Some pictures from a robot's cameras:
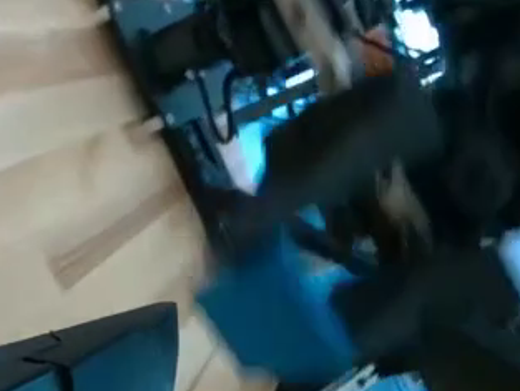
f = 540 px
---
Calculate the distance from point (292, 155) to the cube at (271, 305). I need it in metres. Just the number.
0.065
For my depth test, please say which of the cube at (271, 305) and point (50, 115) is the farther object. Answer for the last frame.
point (50, 115)
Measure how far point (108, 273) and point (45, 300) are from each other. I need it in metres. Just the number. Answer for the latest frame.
0.068
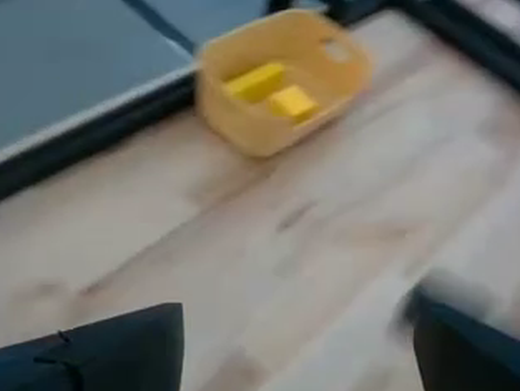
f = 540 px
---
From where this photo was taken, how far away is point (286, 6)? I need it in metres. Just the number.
0.644
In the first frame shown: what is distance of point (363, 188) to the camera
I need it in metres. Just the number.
0.150
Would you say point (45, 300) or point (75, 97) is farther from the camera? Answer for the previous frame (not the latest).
point (75, 97)
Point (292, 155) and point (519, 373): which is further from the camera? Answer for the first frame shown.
point (292, 155)
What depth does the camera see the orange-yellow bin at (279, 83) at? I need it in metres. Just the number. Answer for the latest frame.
0.516
